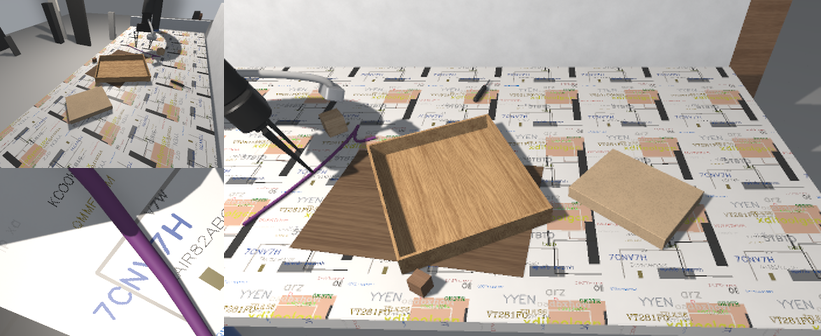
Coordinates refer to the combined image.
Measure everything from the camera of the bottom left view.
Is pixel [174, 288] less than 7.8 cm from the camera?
No
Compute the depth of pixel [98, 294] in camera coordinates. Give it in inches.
6.1 in
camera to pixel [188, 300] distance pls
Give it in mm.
154 mm
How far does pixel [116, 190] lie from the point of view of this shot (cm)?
13.3 cm
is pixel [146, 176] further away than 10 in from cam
No
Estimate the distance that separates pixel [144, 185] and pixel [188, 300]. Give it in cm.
5.6 cm
